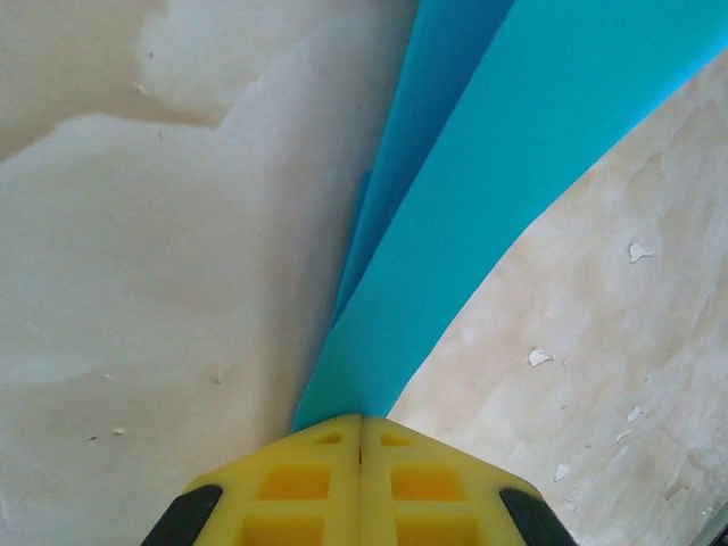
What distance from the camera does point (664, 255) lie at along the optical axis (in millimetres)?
154

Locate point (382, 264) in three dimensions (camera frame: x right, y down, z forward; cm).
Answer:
(0.5, -0.2, 8.1)

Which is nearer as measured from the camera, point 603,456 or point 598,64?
point 598,64

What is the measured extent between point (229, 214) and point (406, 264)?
3.3 cm

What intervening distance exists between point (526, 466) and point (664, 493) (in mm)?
139

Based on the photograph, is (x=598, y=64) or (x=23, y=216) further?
(x=598, y=64)

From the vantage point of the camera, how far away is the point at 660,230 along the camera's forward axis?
0.15 metres

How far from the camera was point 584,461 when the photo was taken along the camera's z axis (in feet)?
0.53

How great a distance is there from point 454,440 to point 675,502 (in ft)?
0.66

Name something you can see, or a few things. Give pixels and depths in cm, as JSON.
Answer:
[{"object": "layered paper", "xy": [489, 193], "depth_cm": 8.3}]

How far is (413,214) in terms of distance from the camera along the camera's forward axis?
0.08 metres

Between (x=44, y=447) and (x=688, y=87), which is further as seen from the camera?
(x=688, y=87)

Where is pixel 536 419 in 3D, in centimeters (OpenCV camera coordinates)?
(5.4, 4.3, 13.4)

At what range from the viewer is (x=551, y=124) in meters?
0.08

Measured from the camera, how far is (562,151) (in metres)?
0.08

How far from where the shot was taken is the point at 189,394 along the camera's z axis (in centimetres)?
7.3

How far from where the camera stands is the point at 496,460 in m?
0.13

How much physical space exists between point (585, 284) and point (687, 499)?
20.4 centimetres
